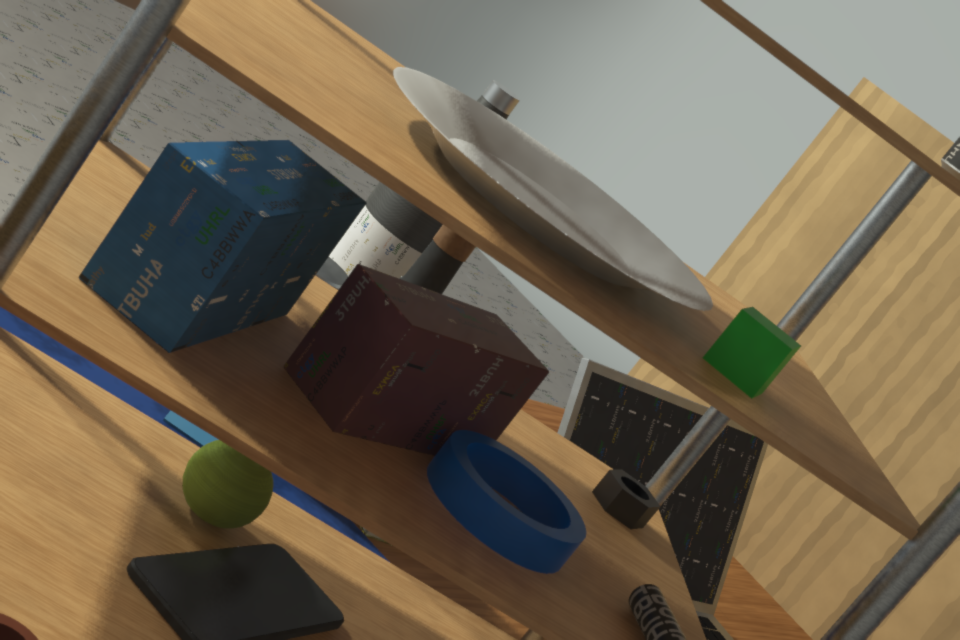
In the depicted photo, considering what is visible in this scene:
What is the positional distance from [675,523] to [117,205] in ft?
2.272

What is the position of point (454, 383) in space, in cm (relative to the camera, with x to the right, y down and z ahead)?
(-1.5, 3.7, 90.7)

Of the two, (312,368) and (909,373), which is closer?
(312,368)

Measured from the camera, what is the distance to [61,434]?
101.8 centimetres

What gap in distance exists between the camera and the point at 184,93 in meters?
5.830

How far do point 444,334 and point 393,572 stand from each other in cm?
33.9

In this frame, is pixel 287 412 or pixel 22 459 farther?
pixel 22 459

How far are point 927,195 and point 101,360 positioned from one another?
1.198m

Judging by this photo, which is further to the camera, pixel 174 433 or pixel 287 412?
pixel 174 433

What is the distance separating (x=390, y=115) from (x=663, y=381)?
3.519 feet

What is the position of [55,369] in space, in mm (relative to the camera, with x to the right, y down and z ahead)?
(-297, 35, 1090)

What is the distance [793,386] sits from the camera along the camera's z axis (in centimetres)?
96.0

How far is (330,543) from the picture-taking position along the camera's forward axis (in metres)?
1.135

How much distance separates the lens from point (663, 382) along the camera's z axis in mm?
1888

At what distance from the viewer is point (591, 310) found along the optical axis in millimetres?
773

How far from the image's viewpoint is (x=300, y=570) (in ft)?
3.449

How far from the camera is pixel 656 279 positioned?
0.910m
